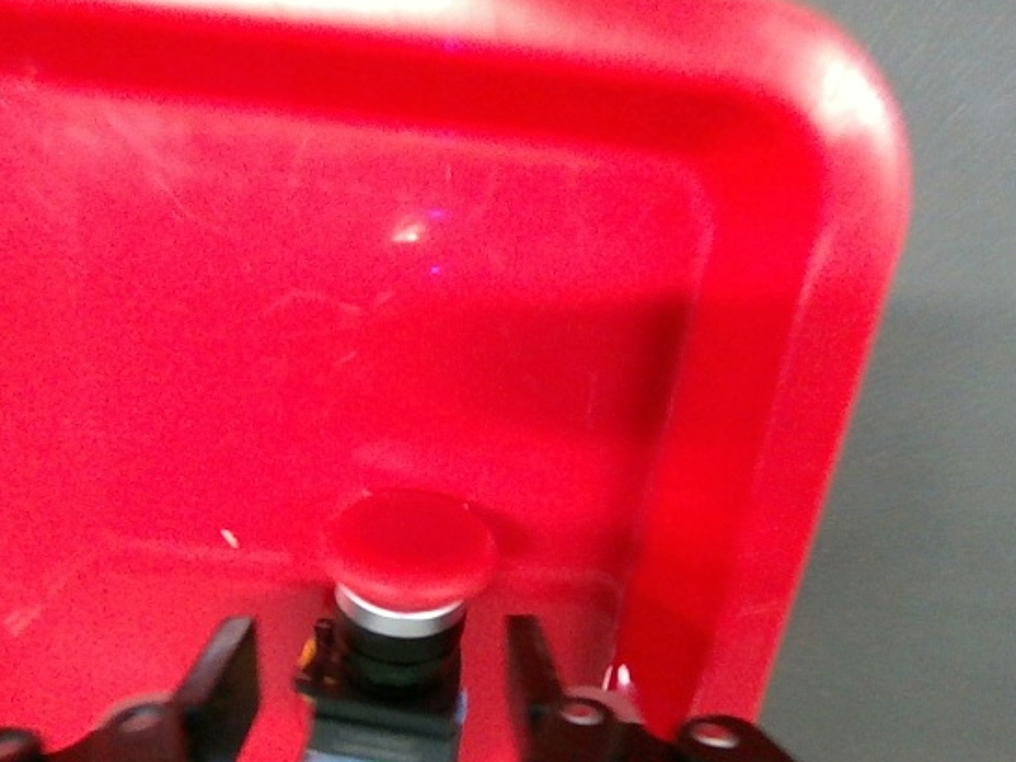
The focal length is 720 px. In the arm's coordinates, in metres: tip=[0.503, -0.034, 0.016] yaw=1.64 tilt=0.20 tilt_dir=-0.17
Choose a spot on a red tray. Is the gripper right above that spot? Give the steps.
Red tray: at (208, 253)
Going straight down, the gripper lands at: (382, 683)
Gap right in the picture ≈ -0.035 m
Gap up in the picture ≈ 0.096 m
Picture right, in the arm's axes = (cos(yaw), sin(yaw)) = (cos(1.64), sin(1.64)) = (-0.069, 0.998)
Picture up, in the arm's axes = (-sin(yaw), cos(yaw)) = (-0.998, -0.069)
Move = gap right × picture right + gap up × picture up = -0.035 × (-0.069, 0.998) + 0.096 × (-0.998, -0.069) = (-0.093, -0.042) m
New position = tip + move = (0.503, -0.034) + (-0.093, -0.042) = (0.410, -0.076) m
Distance to move = √((-0.093)² + (-0.042)²) = 0.102 m
Lined up (within 0.02 m)? 0.102 ≥ 0.02, so no
